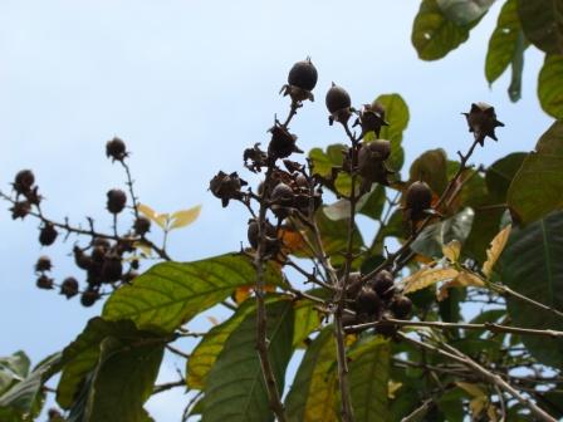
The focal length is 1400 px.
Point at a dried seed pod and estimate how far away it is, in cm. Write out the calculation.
Position in the image: (483, 122)
Edges: (476, 103), (494, 140)
Size in the image = sqrt((494 - 476)**2 + (140 - 103)**2) = 41 px
Real size ~ 2.6 cm
Distance = focal length * real size / size in the image = 1400 * 2.6 / 41 = 88.8 cm
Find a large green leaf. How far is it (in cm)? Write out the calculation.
Position in the image: (181, 290)
Edges: (102, 314), (272, 266)
Size in the image = sqrt((272 - 102)**2 + (314 - 266)**2) = 177 px
Real size ~ 14.8 cm
Distance = focal length * real size / size in the image = 1400 * 14.8 / 177 = 117.1 cm
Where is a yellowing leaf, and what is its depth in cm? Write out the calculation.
Position in the image: (427, 278)
Edges: (405, 284), (456, 270)
Size in the image = sqrt((456 - 405)**2 + (284 - 270)**2) = 53 px
Real size ~ 3.7 cm
Distance = focal length * real size / size in the image = 1400 * 3.7 / 53 = 97.7 cm
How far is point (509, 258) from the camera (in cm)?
107.7
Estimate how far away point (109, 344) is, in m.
1.124
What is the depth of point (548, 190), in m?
0.980
